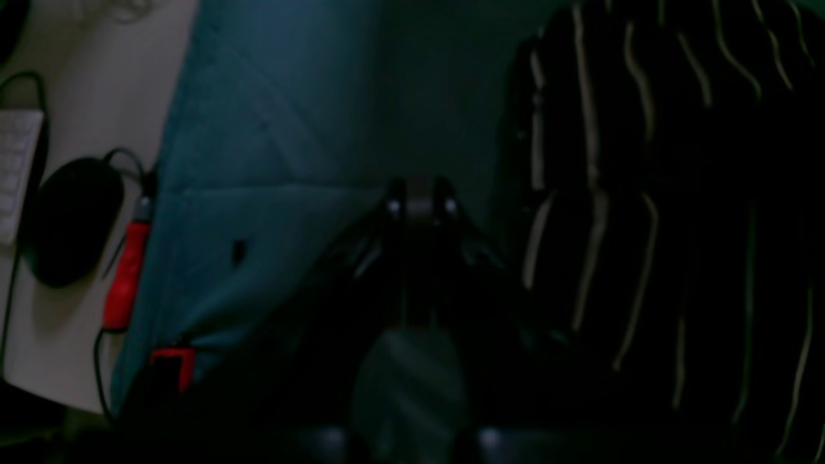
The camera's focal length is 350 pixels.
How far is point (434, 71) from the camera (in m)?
0.252
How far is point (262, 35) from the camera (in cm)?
29.3
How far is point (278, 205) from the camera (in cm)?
25.5
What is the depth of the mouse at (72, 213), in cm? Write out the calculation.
Actual span ~ 10.5 cm
Opposite edges: (43, 283), (95, 158)
Span in the image = sqrt((95 - 43)**2 + (283 - 158)**2) = 135 px
Distance from the camera = focal length * actual span / span in the image = 350 * 10.5 / 135 = 27.2 cm
